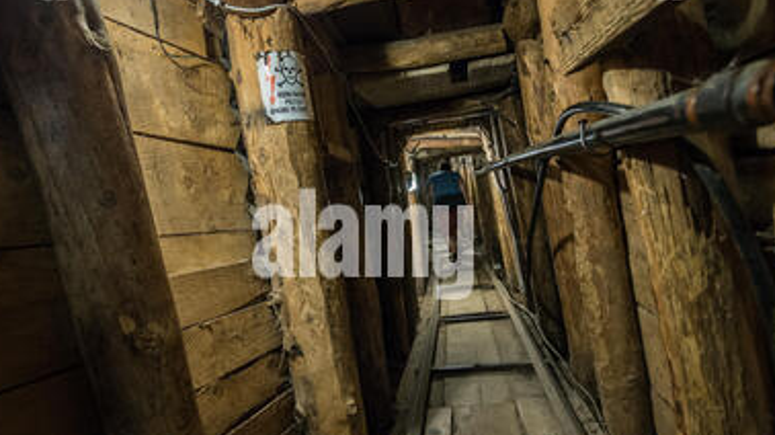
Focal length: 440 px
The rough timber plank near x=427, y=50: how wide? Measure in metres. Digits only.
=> 0.16
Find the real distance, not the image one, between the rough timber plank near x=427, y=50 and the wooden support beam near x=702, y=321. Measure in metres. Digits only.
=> 1.88
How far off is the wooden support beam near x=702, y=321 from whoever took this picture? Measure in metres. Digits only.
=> 1.20
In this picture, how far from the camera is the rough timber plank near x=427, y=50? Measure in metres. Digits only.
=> 2.40
